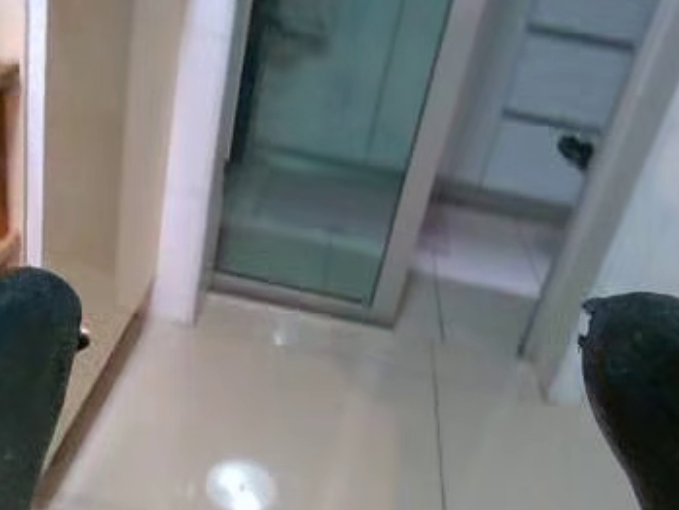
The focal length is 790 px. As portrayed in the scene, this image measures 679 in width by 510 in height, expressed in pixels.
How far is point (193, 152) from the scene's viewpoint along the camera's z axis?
124.3cm

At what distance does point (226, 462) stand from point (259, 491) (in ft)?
0.222

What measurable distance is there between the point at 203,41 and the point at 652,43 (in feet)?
2.264

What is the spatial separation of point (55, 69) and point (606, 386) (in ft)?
2.421

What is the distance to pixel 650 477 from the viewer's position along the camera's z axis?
92 millimetres

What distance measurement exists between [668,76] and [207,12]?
68.3 centimetres

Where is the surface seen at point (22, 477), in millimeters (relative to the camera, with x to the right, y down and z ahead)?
(-35, 25, 85)

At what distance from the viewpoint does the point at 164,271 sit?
1.334m

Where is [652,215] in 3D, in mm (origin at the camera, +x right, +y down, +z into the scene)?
(472, -61, 1239)

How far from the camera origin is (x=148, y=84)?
41.05 inches

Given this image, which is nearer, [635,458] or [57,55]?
[635,458]

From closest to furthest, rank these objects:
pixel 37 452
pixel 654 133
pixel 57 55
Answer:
pixel 37 452, pixel 57 55, pixel 654 133

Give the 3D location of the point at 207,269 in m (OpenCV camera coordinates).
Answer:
(-0.240, 0.027, 1.402)

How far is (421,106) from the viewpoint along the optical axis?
52.90 inches

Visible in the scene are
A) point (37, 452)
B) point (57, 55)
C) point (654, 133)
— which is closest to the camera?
point (37, 452)

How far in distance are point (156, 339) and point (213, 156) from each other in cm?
32.9

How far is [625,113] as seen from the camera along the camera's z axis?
129.8 centimetres

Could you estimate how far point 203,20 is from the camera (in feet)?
3.784

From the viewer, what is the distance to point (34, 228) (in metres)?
0.791

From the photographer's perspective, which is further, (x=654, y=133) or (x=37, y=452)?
(x=654, y=133)

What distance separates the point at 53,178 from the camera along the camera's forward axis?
79.3cm

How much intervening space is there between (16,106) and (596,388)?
0.724 metres
